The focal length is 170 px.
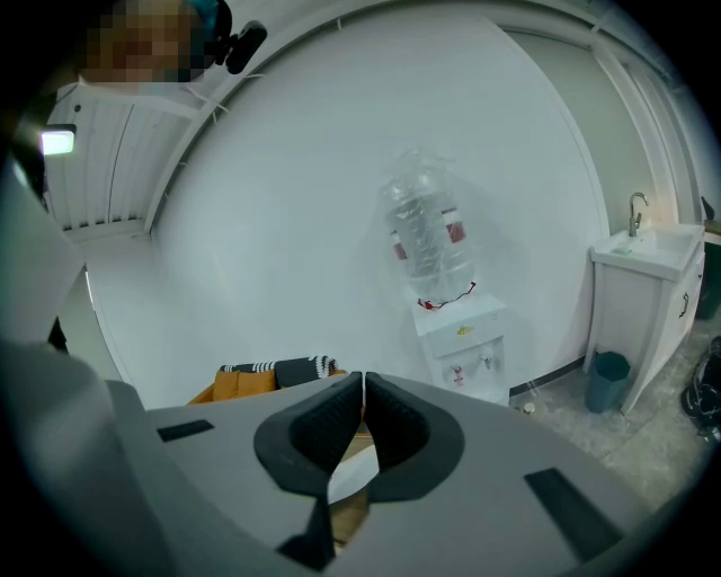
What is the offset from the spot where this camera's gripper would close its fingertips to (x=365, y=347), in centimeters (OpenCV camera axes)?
(1.3, 27.6, 83.2)

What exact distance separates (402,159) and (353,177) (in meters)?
0.296

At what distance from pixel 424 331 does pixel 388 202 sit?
1.410 feet

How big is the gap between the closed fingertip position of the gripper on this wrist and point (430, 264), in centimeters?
45.9

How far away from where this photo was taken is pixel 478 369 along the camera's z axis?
51.9cm

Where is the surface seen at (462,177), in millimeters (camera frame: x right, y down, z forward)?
(415, -478, 584)

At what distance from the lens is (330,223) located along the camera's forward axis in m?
0.794

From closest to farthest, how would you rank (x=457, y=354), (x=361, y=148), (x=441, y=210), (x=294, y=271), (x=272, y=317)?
(x=441, y=210) → (x=457, y=354) → (x=361, y=148) → (x=294, y=271) → (x=272, y=317)

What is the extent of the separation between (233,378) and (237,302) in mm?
758

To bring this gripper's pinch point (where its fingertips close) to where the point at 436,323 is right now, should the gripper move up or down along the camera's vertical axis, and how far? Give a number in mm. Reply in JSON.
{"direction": "down", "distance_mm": 56}

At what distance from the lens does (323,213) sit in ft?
2.584

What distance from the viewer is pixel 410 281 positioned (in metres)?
0.588

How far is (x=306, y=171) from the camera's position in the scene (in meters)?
0.747

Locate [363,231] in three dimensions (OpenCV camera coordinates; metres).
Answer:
(-0.005, -0.272, 0.765)

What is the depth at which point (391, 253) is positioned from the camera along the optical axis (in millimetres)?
759

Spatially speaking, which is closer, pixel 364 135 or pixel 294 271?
pixel 364 135

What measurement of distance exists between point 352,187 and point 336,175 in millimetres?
107

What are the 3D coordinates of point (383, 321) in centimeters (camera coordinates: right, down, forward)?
(9.9, 16.5, 86.5)

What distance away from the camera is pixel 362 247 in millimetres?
787

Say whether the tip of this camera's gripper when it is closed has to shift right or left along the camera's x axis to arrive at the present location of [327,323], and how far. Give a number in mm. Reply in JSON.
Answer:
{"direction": "left", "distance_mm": 208}

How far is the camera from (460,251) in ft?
1.537

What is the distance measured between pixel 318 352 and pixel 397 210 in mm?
936

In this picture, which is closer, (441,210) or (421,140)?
(441,210)

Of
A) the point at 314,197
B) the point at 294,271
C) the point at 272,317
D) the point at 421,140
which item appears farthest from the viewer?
the point at 272,317

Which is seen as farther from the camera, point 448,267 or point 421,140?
point 421,140

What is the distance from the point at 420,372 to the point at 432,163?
98.2 centimetres

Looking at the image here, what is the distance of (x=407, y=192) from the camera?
460mm
